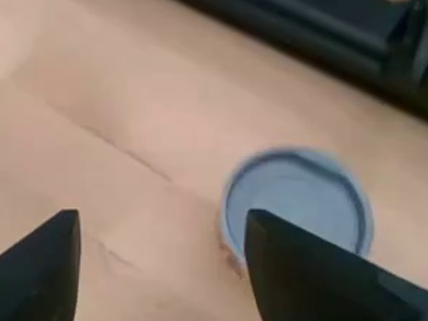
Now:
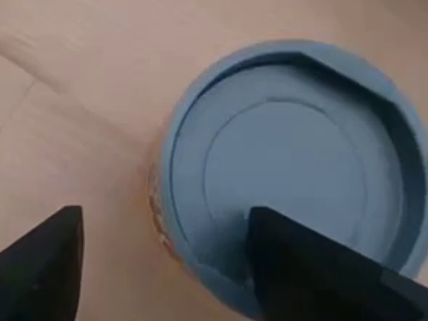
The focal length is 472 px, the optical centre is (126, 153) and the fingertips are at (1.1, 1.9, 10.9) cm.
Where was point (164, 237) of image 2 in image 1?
[227, 254]
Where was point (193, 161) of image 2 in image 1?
[240, 213]
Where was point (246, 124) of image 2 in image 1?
[266, 190]
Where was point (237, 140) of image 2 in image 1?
[262, 198]
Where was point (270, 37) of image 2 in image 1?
[277, 142]
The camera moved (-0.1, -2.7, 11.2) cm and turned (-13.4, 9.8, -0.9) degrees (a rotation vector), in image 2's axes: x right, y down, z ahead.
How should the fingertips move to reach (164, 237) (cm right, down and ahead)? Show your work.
Match in image 1: (227, 254)
Lens distortion: small
Without the rotation = (227, 254) rotated by (13.4, -9.8, 0.9) degrees = (142, 142)
Parallax in y = 142 - 237 = -95 px
Pixels from centre = 142 - 153 = -11 px
Depth = (focal length * move down - pixels from centre * move ahead) / parallax = (472 * (-2.7) - (-11) * 11.2) / (-95) = (-1274.4 - (-123.2)) / (-95) = -1151.2 / (-95) = 12.1 cm
Right of the camera = (x - centre x) * depth / focal length = (164 - 126) * 12.1 / 472 = 1.0 cm
Down from the camera = (y - centre y) * depth / focal length = (237 - 153) * 12.1 / 472 = 2.2 cm
From the fingertips = (right, down, depth) - fingertips = (1.0, 2.2, 12.1) - (1.1, 1.9, 10.9) = (-0.1, 0.3, 1.2) cm
Between the fingers? maybe
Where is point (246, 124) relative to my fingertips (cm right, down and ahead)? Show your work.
Match in image 1: (266, 190)
Lens distortion: small
Without the rotation = (266, 190) rotated by (13.4, -9.8, 0.9) degrees = (182, 81)
Parallax in x = 182 - 246 = -64 px
Pixels from centre = 182 - 126 = 56 px
Depth = (focal length * move right - pixels from centre * move ahead) / parallax = (472 * (-0.1) - 56 * 11.2) / (-64) = (-47.2 - 627.2) / (-64) = -674.4 / (-64) = 10.5 cm
Right of the camera = (x - centre x) * depth / focal length = (246 - 126) * 10.5 / 472 = 2.7 cm
Down from the camera = (y - centre y) * depth / focal length = (124 - 153) * 10.5 / 472 = -0.6 cm
From the fingertips = (right, down, depth) - fingertips = (2.7, -0.6, 10.5) - (1.1, 1.9, 10.9) = (1.6, -2.5, -0.4) cm
Between the fingers? no
